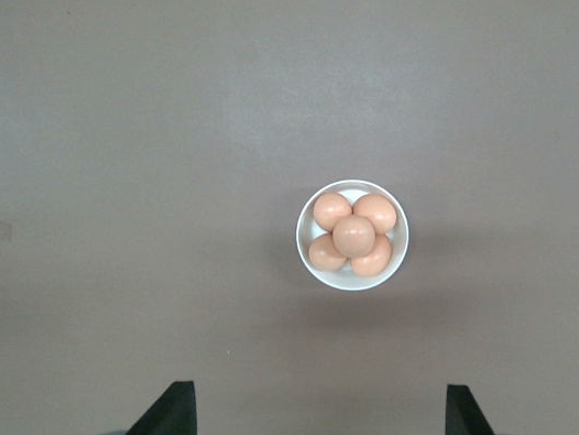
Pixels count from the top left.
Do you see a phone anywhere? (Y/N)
N

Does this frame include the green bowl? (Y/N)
N

